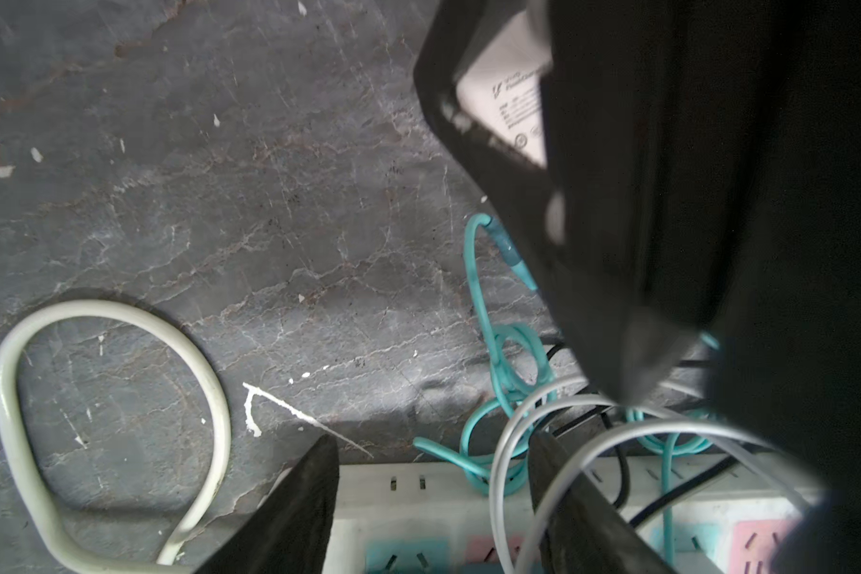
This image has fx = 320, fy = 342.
(1) What is the depth value of the thin white lead at <493, 472>?
Solution: 13.5 cm
